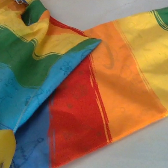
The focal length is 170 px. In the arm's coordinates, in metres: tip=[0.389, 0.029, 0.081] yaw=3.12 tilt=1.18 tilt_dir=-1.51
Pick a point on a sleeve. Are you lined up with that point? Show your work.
Sleeve: at (139, 79)
Spot straight below the gripper: (112, 166)
Gap right in the picture: about 0.036 m
Gap up in the picture: about 0.088 m
Picture right, in the arm's axes = (cos(yaw), sin(yaw)) = (cos(3.12), sin(3.12)) = (-1.000, 0.022)
Picture up, in the arm's axes = (-sin(yaw), cos(yaw)) = (-0.022, -1.000)
Move = gap right * picture right + gap up * picture up = 0.036 * (-1.000, 0.022) + 0.088 * (-0.022, -1.000) = (-0.038, -0.087) m
Target = tip + move = (0.389, 0.029) + (-0.038, -0.087) = (0.351, -0.058) m
Distance to move = sqrt((-0.038)^2 + (-0.087)^2) = 0.095 m
Lined up (within 0.02 m)? 0.095 >= 0.02, so no
